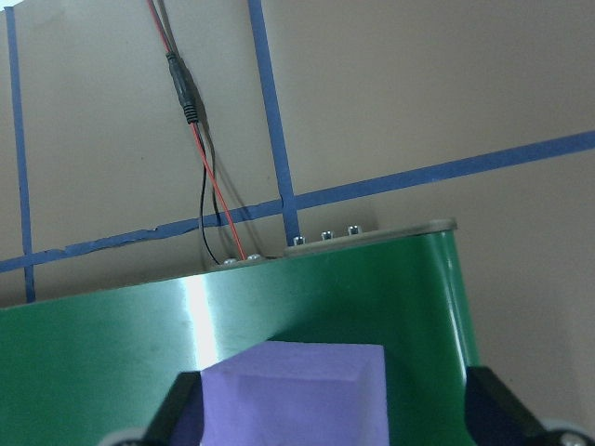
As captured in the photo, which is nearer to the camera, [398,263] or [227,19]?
[398,263]

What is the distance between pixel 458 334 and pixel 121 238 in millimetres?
255

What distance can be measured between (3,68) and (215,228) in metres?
0.268

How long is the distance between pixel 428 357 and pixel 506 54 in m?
0.181

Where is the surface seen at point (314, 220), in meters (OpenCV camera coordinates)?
(0.009, -0.001, 0.281)

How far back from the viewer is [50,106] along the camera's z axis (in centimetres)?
36.6

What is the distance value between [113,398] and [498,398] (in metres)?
0.207

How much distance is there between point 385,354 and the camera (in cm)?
19.6

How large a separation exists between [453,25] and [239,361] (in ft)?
0.754

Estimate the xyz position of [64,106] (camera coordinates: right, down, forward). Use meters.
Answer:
(-0.199, -0.098, 0.361)

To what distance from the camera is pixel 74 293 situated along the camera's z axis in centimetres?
34.2

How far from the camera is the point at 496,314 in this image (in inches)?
9.55

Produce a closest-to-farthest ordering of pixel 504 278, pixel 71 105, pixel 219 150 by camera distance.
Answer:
pixel 504 278 < pixel 219 150 < pixel 71 105

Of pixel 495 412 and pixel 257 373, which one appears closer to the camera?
pixel 495 412

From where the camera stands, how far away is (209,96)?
31.5 cm

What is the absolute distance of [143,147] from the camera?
0.331m

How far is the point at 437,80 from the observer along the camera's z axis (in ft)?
0.861

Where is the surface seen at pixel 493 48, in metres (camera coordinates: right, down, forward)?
(0.113, -0.103, 0.254)

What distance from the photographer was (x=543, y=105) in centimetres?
24.3

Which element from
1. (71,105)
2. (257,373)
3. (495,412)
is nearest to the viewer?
(495,412)

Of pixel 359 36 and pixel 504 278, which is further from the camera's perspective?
pixel 359 36

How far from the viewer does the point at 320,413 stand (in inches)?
5.69

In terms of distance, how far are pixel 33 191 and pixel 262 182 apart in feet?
0.701
